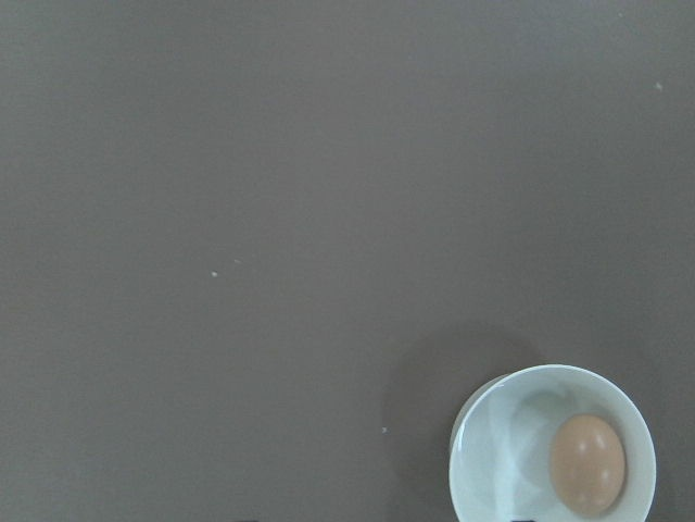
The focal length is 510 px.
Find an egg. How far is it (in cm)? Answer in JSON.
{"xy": [588, 454], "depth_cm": 28.6}
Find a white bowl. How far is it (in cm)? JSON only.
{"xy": [507, 423], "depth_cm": 31.8}
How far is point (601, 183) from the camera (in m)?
0.338
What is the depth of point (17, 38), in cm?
32.3
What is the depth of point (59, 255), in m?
0.315
